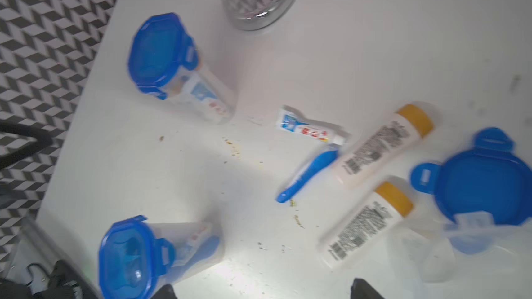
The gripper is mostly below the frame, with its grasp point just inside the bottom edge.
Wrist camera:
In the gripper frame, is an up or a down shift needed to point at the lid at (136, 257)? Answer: down
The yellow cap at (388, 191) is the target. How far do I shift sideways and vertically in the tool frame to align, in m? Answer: right: 0.160 m; down: 0.037 m
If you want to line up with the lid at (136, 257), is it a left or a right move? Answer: left
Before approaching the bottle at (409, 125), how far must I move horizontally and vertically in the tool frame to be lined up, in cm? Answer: right: 18.3 cm; up: 3.0 cm
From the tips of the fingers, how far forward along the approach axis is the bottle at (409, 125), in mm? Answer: 183 mm
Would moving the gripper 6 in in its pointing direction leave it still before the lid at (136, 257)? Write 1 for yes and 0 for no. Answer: 0
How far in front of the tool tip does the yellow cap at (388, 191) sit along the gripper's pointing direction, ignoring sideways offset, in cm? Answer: 15.3 cm
